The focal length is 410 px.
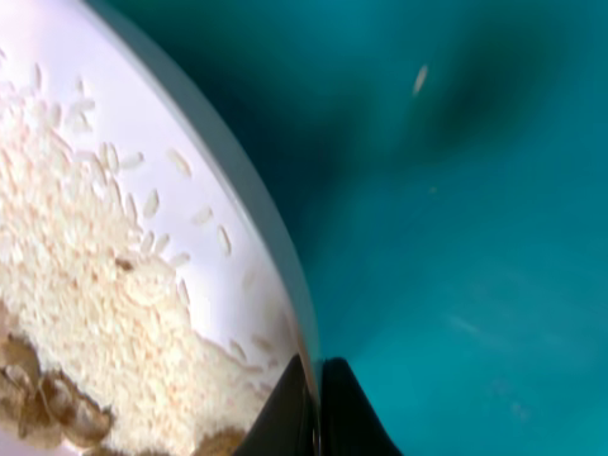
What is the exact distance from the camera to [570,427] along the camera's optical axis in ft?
0.454

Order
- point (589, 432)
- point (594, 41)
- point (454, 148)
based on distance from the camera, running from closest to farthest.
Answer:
point (594, 41)
point (454, 148)
point (589, 432)

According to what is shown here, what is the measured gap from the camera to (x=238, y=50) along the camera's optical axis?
0.418 feet

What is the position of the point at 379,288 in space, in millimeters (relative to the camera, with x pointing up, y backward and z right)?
(-21, -144, 27)

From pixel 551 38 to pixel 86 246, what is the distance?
0.418ft

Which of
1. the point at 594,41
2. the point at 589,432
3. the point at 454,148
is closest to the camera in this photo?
the point at 594,41

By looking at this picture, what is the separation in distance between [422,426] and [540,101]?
12.9cm

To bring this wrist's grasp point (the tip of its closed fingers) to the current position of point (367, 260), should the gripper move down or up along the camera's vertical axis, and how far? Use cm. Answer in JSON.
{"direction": "up", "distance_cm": 2.3}

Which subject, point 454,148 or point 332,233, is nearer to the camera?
point 454,148

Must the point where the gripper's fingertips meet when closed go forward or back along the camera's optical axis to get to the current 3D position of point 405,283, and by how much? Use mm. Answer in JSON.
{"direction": "forward", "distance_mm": 44}

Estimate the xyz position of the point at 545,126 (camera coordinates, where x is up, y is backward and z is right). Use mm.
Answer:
(27, -105, 63)

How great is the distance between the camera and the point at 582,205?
109 mm

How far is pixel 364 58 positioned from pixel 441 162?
0.121 feet

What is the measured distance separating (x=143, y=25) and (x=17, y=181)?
64mm

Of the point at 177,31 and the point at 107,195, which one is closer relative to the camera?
the point at 107,195

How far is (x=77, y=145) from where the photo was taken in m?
0.095

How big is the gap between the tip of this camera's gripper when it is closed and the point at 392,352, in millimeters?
68

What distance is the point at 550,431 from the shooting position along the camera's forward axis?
142 millimetres

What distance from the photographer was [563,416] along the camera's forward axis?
0.452ft

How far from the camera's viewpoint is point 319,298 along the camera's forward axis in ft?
0.509

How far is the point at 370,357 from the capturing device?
0.159 meters

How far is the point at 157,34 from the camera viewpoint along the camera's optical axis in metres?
0.135

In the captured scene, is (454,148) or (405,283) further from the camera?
(405,283)

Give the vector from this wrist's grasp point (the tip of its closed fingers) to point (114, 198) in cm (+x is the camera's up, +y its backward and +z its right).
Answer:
(4.1, -0.3, -4.7)

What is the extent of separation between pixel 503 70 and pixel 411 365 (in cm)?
10.5

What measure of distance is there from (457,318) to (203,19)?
0.415 feet

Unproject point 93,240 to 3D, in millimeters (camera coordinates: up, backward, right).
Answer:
(-3, -106, -54)
